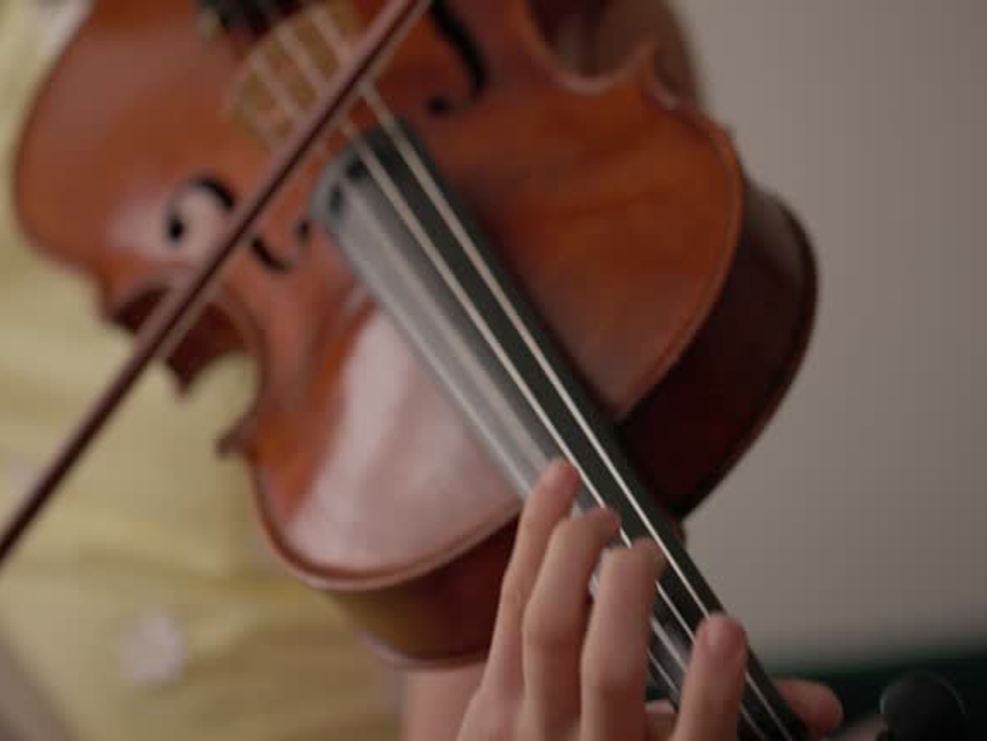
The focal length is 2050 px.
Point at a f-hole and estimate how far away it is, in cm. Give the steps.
Pixel: (221, 203)
Opposite edges: (172, 201), (295, 259)
Apparent span = sqrt((295 - 172)^2 + (259 - 201)^2) = 136 px
Actual span ≈ 5.0 cm
Distance from the camera = focal length * actual span / apparent span = 2050 * 5.0 / 136 = 75.4 cm
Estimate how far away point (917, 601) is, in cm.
81.3
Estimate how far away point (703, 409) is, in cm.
58.0
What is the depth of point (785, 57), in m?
0.853
